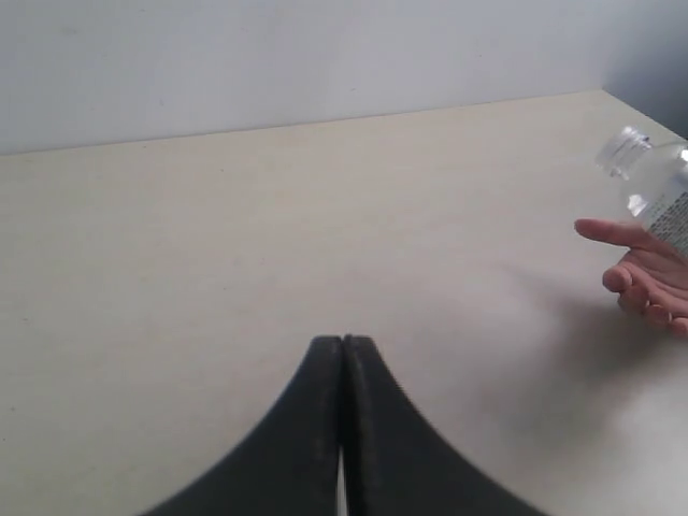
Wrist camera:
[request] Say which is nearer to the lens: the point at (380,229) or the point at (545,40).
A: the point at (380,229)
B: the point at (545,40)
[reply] A
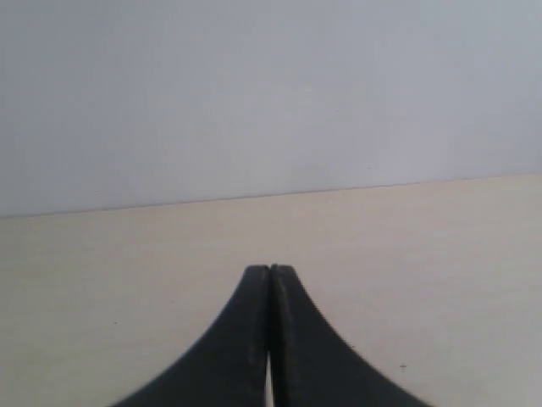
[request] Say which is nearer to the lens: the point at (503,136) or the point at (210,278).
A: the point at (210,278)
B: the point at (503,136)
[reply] A
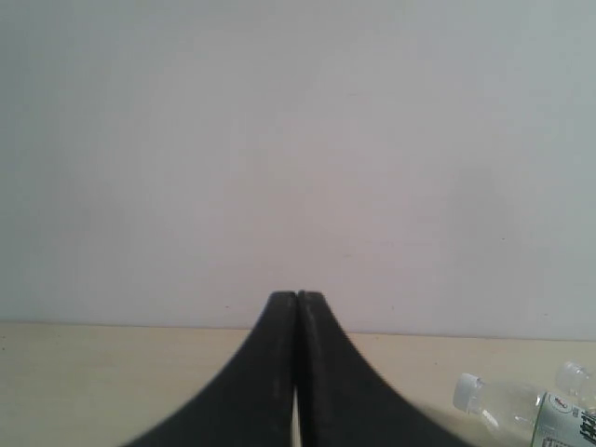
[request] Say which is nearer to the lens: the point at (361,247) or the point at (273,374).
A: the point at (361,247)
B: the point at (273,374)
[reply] B
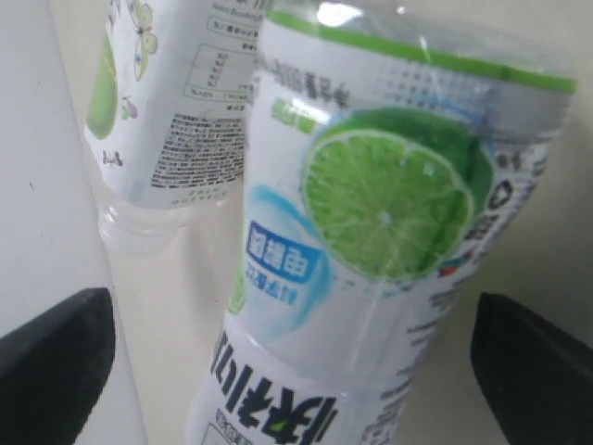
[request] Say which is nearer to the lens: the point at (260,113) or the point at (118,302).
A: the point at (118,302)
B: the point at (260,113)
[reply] B
